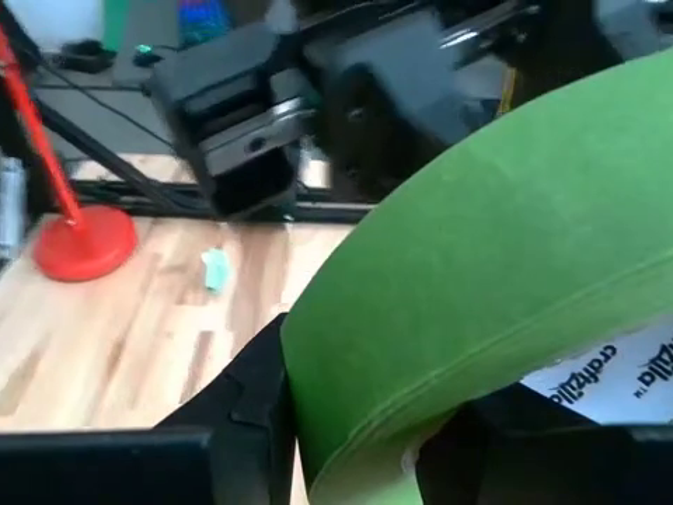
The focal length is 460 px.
<question>Compute the norm of the vector from the point at (344, 473) to the point at (645, 372). [centimetres] Just the number.</question>
<answer>8.5</answer>
<question>Give the depth of the point at (160, 352) relative to the camera. [centimetres] Just the number.</question>
<answer>55.5</answer>
<question>Estimate how far from the lens the point at (250, 383) is. [centimetres] Just the number.</question>
<answer>7.0</answer>
<question>The point at (645, 372) — depth, in centimetres? Just the number.</question>
<answer>11.4</answer>
<question>Can you see whether the point at (344, 473) or the point at (201, 166) is farther from the camera?</question>
<answer>point at (201, 166)</answer>
